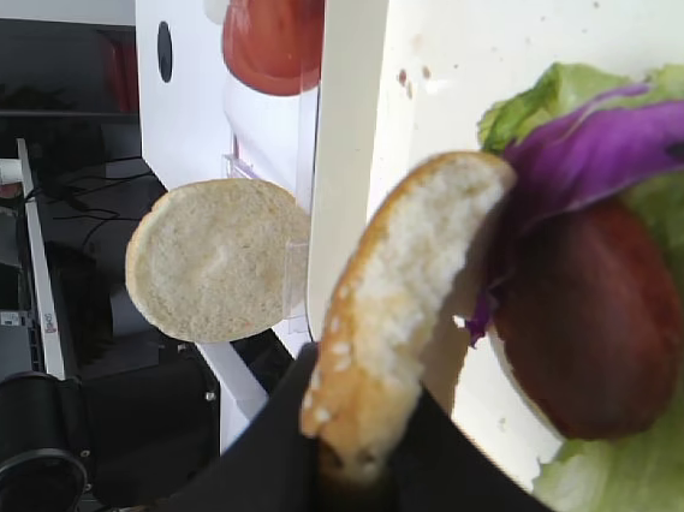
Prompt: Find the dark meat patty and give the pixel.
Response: x=592, y=319

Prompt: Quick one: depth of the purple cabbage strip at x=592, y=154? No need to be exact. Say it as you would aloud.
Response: Eleven centimetres.

